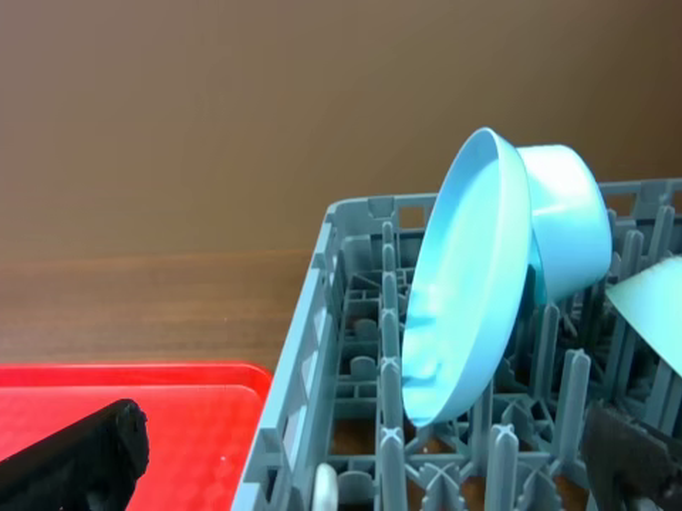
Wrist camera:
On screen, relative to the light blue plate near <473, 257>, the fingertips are lower.
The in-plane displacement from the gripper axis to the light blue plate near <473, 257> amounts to 7.8 cm to the right and 6.9 cm down.
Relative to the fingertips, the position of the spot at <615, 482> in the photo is lower.
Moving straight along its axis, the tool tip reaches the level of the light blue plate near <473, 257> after 23.0 cm.
